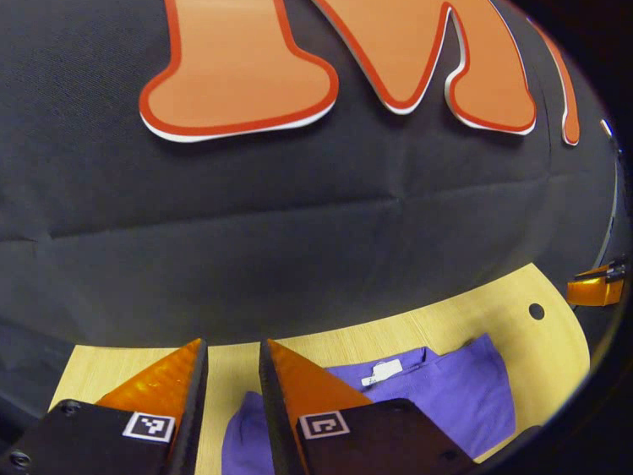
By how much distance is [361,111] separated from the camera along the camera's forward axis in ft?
0.56

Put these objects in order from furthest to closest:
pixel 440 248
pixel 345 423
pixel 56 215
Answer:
pixel 440 248, pixel 56 215, pixel 345 423

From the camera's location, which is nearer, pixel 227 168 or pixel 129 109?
pixel 129 109

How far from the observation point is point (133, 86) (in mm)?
115

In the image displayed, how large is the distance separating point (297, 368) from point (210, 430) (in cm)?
32.5

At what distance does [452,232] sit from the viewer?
0.31m

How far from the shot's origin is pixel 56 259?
18.1cm

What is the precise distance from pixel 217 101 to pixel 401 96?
0.12 meters

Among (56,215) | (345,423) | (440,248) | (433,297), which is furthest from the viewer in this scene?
(433,297)

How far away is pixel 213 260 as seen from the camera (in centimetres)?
23.8

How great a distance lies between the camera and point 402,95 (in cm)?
16.1

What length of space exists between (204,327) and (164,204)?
233 mm

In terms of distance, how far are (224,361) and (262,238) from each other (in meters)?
0.30

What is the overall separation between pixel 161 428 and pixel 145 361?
0.45 m

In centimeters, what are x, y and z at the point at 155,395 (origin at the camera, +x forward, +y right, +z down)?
(7.3, -5.5, 7.1)

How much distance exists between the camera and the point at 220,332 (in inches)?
13.93

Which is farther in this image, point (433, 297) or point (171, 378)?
point (433, 297)

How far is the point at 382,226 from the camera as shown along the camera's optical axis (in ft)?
0.86

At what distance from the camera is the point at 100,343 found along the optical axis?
0.32 metres

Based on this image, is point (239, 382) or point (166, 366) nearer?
point (166, 366)

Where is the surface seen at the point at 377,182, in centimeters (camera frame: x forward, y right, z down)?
(22.2, 5.4, -5.1)

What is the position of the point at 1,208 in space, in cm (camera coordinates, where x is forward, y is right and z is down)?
(11.9, -28.6, -3.4)

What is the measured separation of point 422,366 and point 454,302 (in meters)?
0.21
